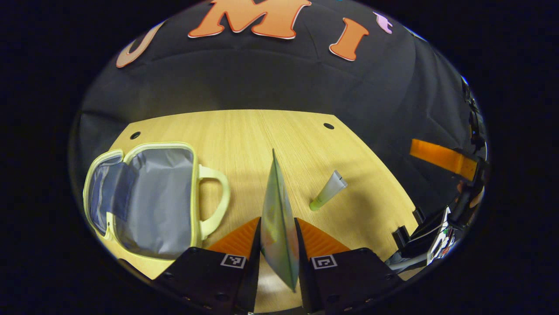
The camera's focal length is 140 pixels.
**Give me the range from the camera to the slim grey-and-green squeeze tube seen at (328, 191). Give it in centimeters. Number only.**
23.8

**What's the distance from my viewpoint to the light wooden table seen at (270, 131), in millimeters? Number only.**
482

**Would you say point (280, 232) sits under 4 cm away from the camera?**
nope

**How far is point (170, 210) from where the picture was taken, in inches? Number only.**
8.2

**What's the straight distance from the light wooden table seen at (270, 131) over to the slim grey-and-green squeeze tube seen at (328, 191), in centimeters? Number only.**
32.5

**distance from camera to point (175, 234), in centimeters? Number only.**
17.7

